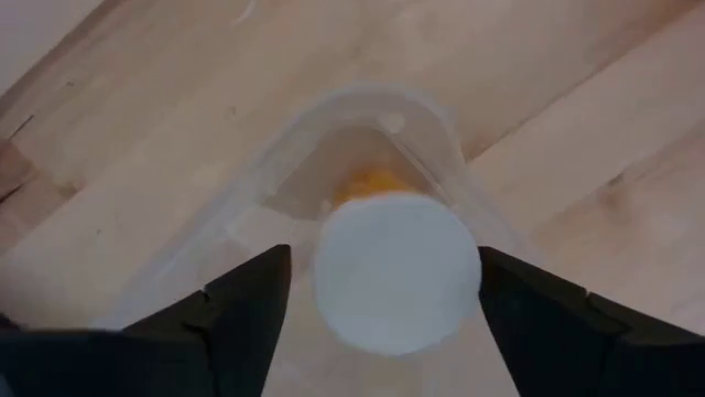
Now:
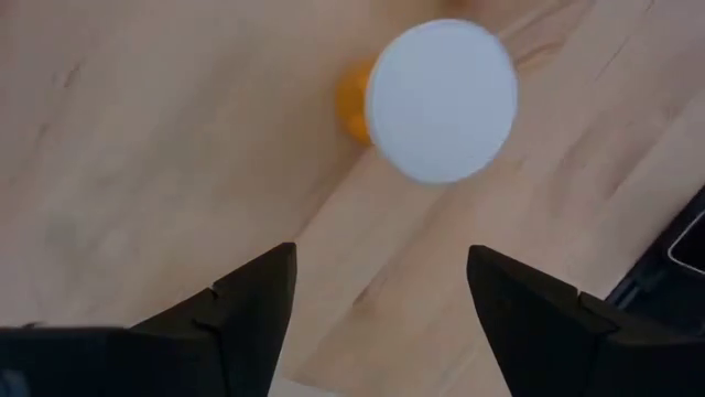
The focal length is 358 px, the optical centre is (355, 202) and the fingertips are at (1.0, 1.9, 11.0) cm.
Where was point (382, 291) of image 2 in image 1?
[638, 185]
